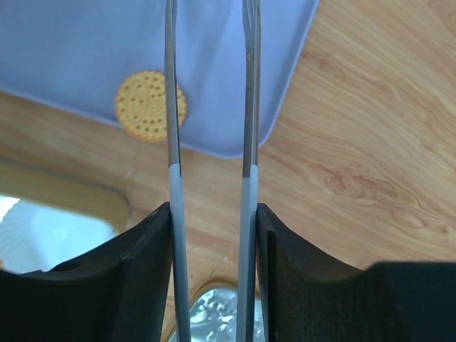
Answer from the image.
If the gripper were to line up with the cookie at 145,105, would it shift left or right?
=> Left, judging by the image.
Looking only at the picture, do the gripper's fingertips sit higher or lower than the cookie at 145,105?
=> The gripper's fingertips are lower in the picture.
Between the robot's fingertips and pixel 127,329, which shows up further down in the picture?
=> In the picture, pixel 127,329 appears further down.
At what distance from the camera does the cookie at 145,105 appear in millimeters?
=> Around 205 mm.
